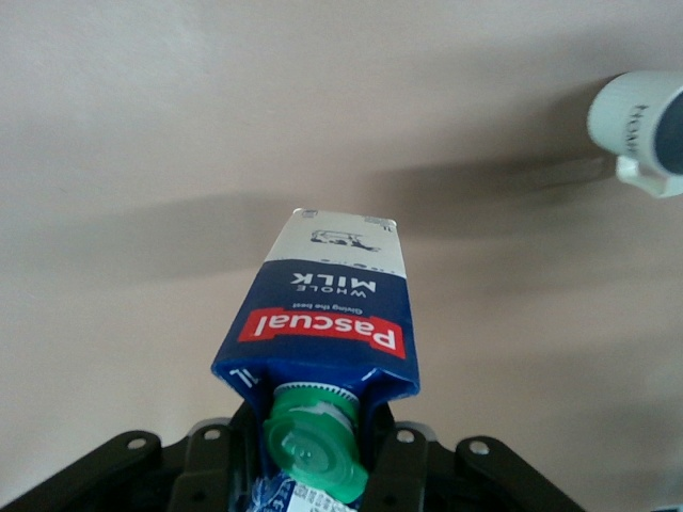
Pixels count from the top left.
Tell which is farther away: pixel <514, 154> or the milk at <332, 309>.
pixel <514, 154>
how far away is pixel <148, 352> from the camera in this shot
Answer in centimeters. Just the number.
54.2
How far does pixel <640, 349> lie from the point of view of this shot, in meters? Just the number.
0.560
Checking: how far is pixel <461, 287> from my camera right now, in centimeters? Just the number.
50.7
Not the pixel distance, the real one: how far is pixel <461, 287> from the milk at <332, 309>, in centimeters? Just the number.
39.1
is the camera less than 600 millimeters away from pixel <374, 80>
Yes.
